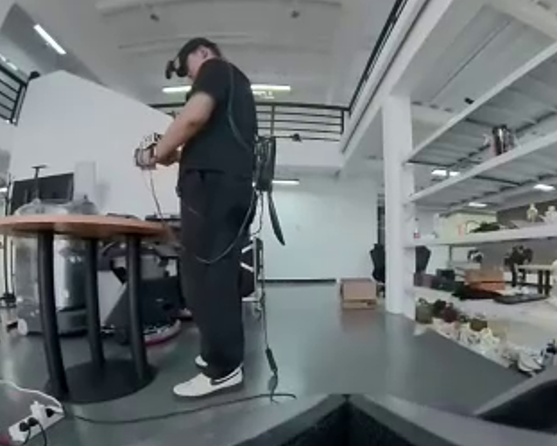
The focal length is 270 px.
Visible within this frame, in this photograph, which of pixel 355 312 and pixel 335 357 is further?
pixel 355 312

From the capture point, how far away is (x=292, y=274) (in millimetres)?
5757

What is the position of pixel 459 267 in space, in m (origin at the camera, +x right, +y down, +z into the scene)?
(1.475, 0.345, 1.873)

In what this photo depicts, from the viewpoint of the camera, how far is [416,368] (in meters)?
1.158

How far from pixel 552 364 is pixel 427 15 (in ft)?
8.712

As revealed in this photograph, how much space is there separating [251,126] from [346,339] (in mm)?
1500

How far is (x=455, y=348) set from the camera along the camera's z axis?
1.332 m

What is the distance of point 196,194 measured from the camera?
3.637 feet

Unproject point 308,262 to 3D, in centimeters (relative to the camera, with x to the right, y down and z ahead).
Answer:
(64.2, 84.6, 576.1)

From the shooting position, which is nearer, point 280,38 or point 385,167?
point 385,167

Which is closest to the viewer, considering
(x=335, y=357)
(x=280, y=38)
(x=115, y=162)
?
(x=335, y=357)

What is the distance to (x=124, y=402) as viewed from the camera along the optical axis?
0.968 m

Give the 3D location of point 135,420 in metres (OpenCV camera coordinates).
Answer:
(-0.580, 0.708, 0.840)

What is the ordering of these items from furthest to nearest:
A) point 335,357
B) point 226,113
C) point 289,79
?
point 289,79, point 335,357, point 226,113

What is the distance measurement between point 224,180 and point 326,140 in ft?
14.134

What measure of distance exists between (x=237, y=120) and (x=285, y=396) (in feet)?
3.933

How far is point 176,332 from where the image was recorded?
2038mm

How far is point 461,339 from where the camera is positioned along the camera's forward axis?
64.29 inches

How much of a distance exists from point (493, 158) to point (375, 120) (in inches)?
87.79

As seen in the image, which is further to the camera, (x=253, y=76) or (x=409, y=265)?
(x=253, y=76)

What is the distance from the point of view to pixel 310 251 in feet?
18.981

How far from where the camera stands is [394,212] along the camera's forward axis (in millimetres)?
2494

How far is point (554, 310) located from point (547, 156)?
82.4 cm
